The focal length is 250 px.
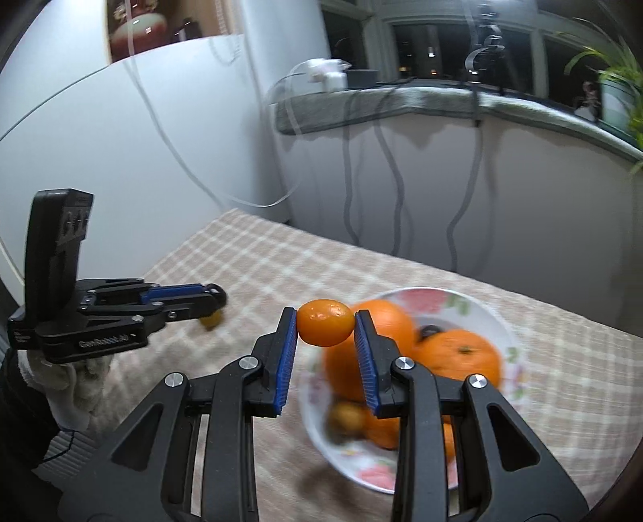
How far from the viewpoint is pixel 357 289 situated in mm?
276

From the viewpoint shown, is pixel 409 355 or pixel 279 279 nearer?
pixel 409 355

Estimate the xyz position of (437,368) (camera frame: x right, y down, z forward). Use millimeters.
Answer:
(72, 73, 132)

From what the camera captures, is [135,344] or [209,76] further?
[209,76]

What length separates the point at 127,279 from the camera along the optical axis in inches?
7.15

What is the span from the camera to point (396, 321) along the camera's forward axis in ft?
0.498

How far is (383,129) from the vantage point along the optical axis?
0.383m

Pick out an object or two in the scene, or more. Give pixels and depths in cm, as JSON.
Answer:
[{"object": "floral bowl", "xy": [498, 317], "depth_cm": 17.2}, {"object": "small orange kumquat", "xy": [326, 328], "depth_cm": 10.9}]

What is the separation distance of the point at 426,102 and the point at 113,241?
0.569 meters

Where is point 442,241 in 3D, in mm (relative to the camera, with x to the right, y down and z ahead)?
(234, -24, 446)

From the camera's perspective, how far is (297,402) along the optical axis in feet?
0.607

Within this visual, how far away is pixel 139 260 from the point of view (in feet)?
1.226

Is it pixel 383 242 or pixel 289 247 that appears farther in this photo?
pixel 383 242

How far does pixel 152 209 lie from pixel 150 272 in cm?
11.8

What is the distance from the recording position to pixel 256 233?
40.8 cm

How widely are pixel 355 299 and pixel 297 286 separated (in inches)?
2.87

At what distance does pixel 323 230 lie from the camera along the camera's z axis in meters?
0.643

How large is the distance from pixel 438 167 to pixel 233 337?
1.293ft
